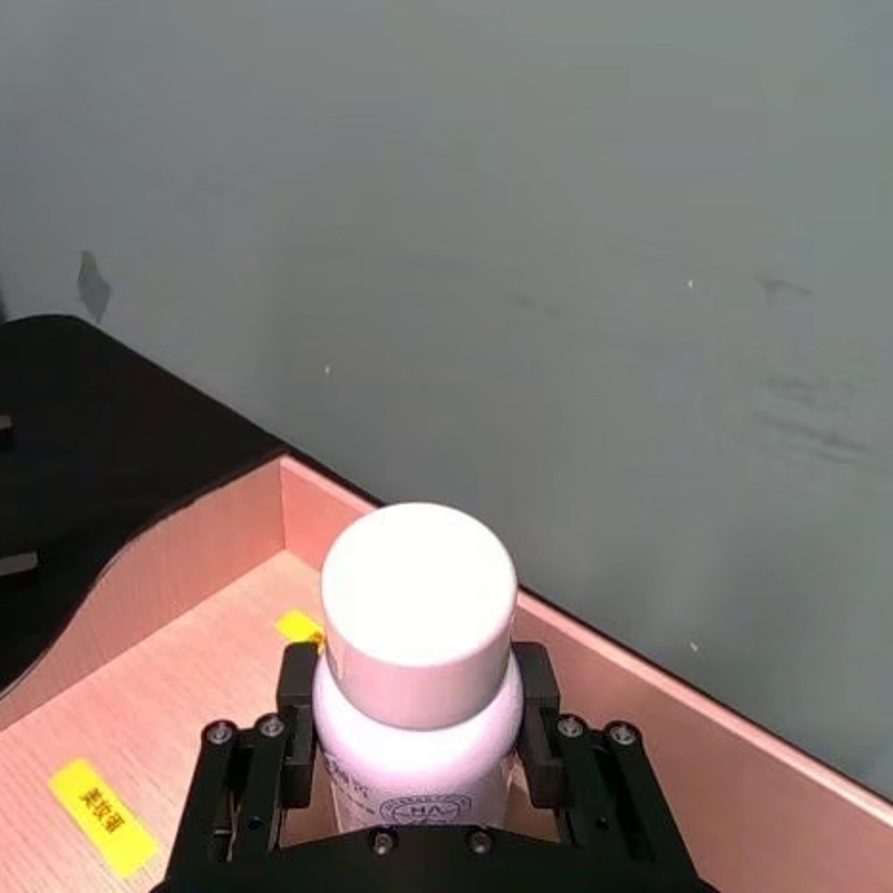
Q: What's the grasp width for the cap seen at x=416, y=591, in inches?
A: 1.2
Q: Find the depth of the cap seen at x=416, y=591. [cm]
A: 12.6
